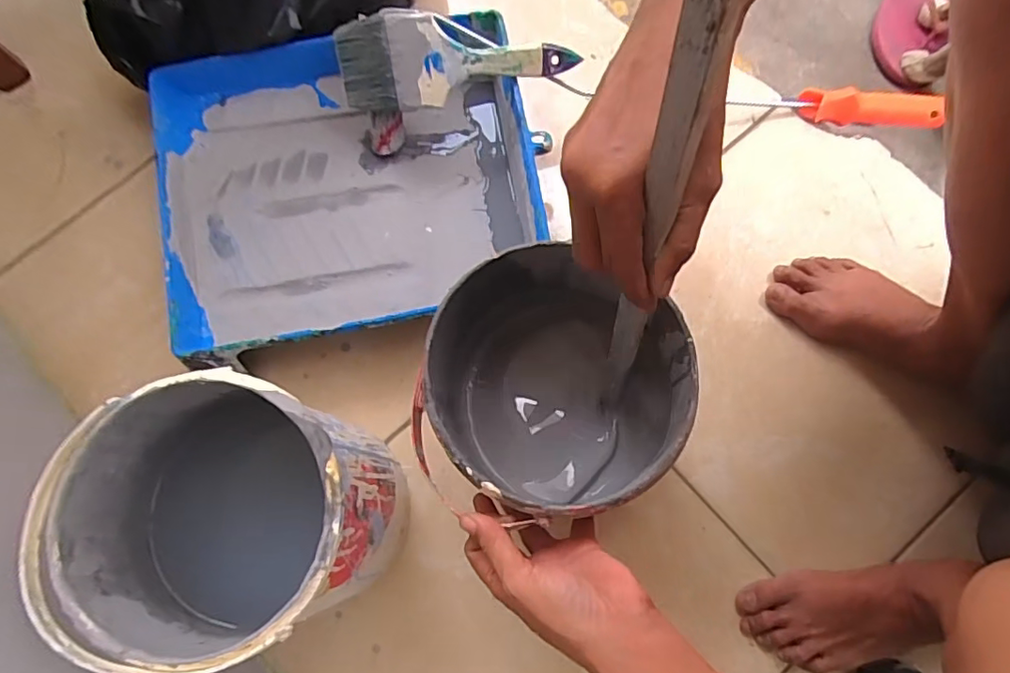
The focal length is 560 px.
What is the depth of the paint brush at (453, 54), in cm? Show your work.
Opposite edges: (343, 87), (580, 56)
Physical size across the line of sight: about 21.1 cm
Apparent size = sqrt((580 - 343)^2 + (87 - 56)^2) = 239 px
Distance from the camera = focal length * physical size / apparent size = 560 * 21.1 / 239 = 49.4 cm
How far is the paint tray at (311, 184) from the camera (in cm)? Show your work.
Opposite edges: (158, 212), (547, 212)
Physical size across the line of sight: about 37.3 cm
Apparent size = 547 - 158 = 389 px
Distance from the camera = focal length * physical size / apparent size = 560 * 37.3 / 389 = 53.7 cm
